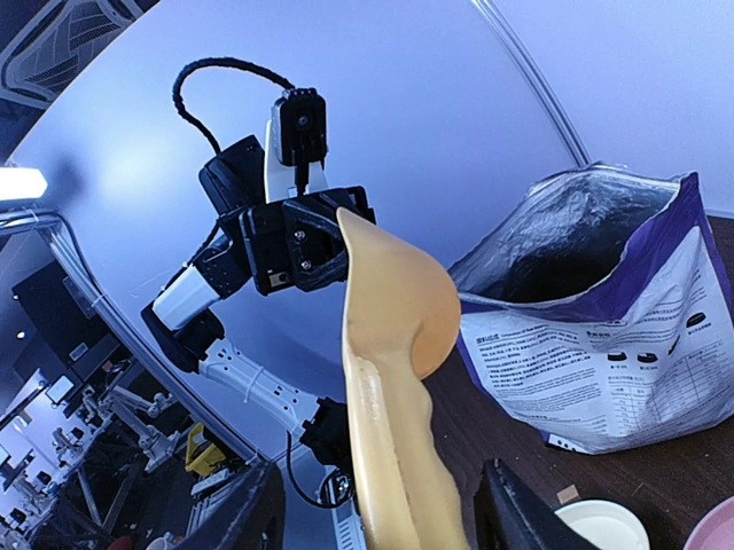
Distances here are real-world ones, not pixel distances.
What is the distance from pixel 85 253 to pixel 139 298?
6.03 inches

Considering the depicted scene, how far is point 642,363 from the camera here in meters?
0.243

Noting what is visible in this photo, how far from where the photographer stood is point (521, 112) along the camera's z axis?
0.763 m

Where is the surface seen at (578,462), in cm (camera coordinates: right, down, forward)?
(24.3, 22.5, 37.9)

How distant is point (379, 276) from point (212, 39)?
0.727 m

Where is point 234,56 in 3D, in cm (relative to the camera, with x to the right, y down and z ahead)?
(-26.3, -41.0, 63.1)

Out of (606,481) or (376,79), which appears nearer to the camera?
(606,481)

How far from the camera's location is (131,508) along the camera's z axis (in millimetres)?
2756

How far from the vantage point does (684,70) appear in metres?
0.414

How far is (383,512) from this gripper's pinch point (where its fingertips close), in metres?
0.015

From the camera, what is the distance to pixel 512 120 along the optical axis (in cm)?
76.3

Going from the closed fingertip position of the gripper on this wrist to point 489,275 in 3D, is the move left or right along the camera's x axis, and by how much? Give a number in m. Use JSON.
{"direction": "right", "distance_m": 0.091}

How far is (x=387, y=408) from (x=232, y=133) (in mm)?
689

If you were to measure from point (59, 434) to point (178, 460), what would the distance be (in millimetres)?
2674

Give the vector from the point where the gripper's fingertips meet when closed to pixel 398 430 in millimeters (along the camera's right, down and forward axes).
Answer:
(5, -13, 4)

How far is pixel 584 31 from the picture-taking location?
21.32 inches

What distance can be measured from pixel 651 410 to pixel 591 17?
632 mm

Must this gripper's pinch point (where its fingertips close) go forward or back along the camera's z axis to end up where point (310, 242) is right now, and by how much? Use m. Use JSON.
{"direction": "forward", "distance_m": 0.170}

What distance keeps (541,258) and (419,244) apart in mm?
488

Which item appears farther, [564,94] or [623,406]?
[564,94]

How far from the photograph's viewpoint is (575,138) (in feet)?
2.537

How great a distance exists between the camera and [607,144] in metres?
0.699

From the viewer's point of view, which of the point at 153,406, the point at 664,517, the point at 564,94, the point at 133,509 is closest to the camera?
the point at 664,517

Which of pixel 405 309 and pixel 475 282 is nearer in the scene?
pixel 405 309

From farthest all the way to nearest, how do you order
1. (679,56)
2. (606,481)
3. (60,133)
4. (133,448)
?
1. (133,448)
2. (60,133)
3. (679,56)
4. (606,481)

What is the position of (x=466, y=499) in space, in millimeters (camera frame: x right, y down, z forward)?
(122, 297, 441)

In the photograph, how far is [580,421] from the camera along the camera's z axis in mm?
295
